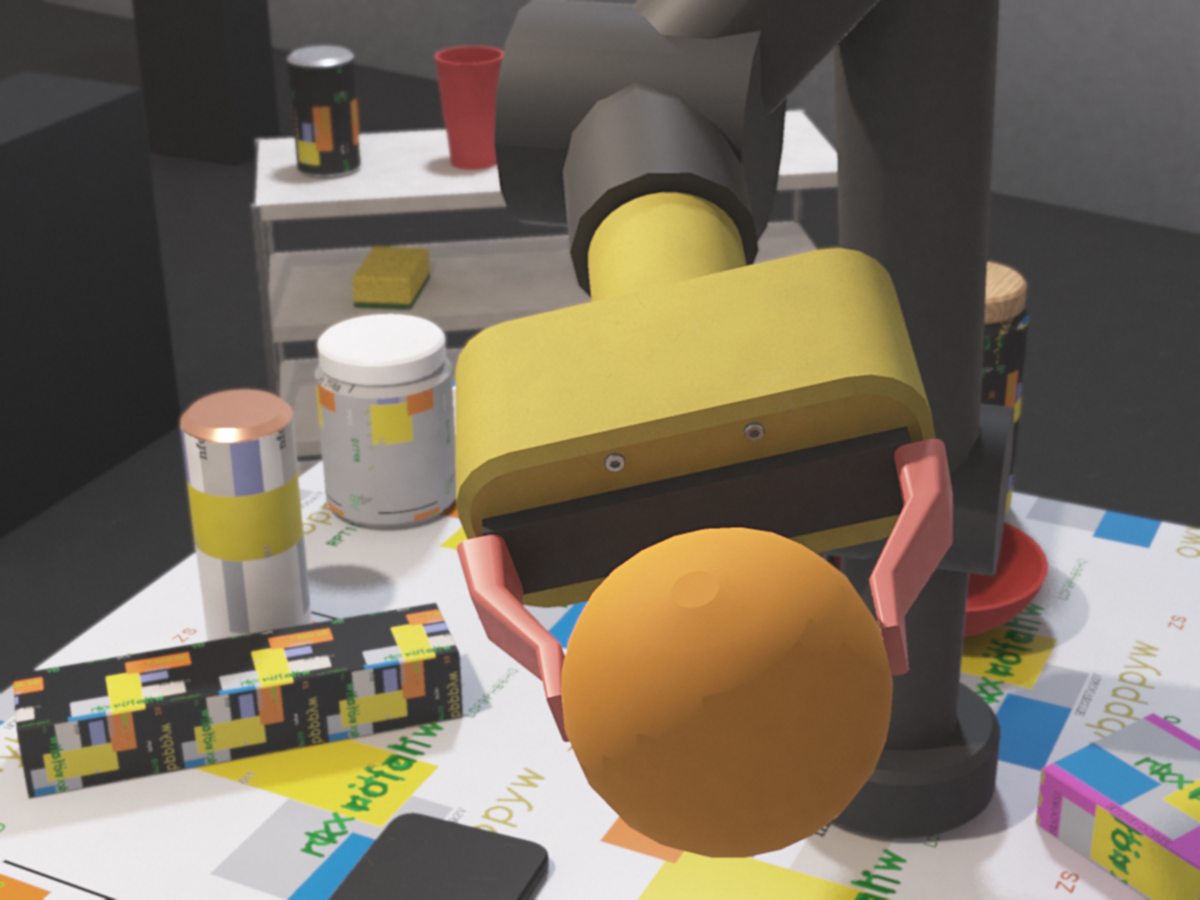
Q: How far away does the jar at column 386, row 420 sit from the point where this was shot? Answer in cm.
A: Approximately 104 cm.
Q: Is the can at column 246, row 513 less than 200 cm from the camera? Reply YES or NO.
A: YES
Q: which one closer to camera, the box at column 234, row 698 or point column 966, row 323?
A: Looks like point column 966, row 323.
